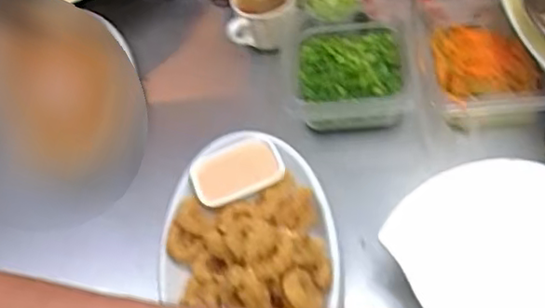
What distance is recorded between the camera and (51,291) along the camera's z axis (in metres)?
0.420

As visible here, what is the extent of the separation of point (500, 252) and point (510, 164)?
0.280ft

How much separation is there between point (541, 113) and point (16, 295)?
1.662 ft

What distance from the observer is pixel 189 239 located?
626mm

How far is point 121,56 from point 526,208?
51.9 cm

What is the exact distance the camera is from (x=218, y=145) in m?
0.681

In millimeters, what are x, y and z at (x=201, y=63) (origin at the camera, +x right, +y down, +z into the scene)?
(-85, -112, 790)

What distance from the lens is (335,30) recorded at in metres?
0.750

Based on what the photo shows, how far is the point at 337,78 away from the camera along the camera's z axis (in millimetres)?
732

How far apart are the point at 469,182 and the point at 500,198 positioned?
0.107 ft

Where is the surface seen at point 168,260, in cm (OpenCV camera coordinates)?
(-9.9, 10.3, 63.1)

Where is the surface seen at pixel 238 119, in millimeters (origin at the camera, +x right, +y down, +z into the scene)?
(-38, -42, 745)

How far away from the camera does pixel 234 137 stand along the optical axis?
0.687 metres

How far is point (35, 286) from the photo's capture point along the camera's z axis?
0.424 meters

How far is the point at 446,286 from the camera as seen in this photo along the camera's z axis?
55.5cm

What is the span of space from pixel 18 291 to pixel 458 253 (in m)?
0.361

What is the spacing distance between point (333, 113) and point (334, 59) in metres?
0.118

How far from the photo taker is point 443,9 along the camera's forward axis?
73.2 centimetres
